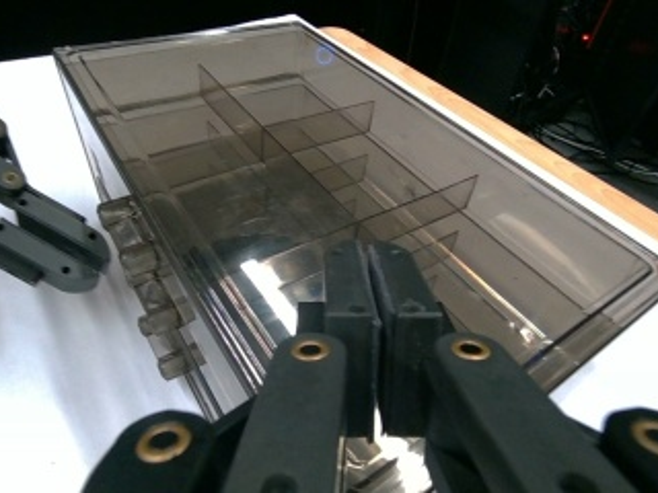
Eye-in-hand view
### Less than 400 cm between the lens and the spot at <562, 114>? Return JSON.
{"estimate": true}

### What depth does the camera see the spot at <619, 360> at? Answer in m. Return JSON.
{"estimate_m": 0.238}

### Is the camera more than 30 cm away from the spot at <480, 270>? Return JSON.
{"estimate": false}

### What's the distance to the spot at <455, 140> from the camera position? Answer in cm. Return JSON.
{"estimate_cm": 19.6}

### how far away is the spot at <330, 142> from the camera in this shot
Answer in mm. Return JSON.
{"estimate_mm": 231}

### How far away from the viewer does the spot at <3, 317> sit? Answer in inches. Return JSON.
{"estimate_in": 8.6}

